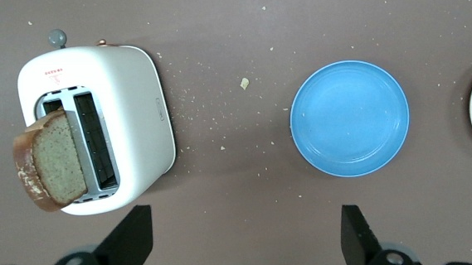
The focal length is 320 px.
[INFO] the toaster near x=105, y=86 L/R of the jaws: left
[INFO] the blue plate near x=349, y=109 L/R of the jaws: right
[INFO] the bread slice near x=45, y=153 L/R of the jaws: left
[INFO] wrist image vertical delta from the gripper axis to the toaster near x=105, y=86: 0.046 m up
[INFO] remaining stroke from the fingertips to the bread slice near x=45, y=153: 0.191 m
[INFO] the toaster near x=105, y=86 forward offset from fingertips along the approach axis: 0.244 m
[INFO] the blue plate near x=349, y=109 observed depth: 0.552 m
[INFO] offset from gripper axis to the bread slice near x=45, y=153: 0.240 m left, 0.026 m down
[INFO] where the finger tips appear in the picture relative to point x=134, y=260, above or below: above
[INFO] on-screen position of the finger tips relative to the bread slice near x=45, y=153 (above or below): below
